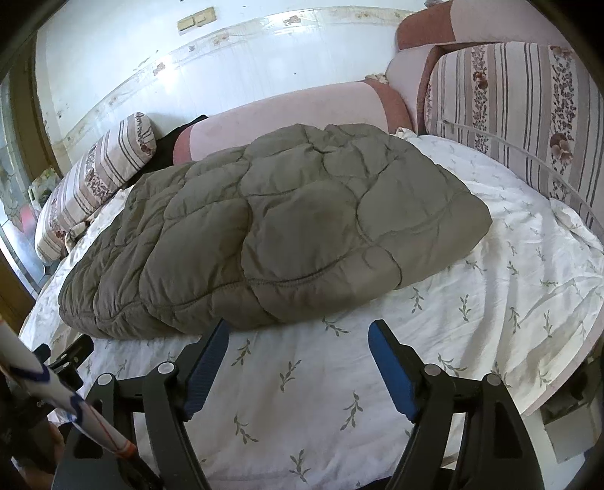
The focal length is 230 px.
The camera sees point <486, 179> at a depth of 32.4 cm.
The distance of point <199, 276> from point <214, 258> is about 1.9 cm.
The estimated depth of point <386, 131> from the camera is 60.4 cm.
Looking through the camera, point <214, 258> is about 17.2 cm away.
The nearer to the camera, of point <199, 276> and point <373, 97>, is point <199, 276>.
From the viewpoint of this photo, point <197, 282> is 16.4 cm away.
